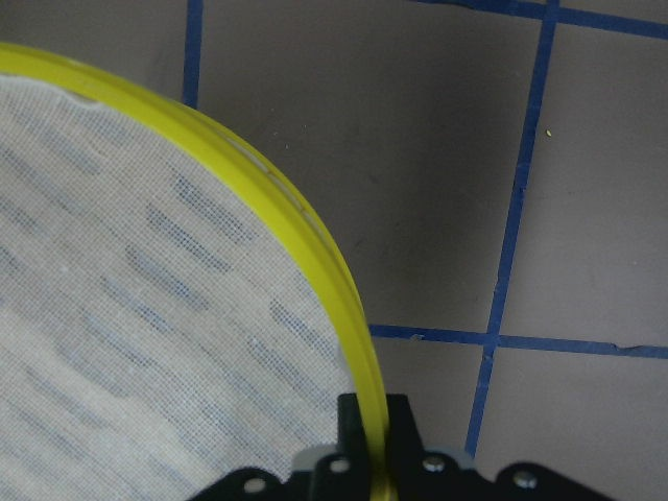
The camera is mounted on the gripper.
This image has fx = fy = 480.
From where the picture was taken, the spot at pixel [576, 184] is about 36 centimeters away.
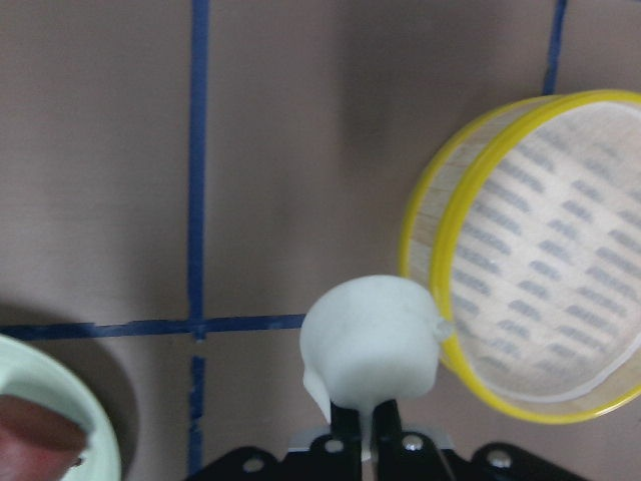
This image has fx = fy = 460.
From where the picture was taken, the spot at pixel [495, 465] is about 10 centimeters away.
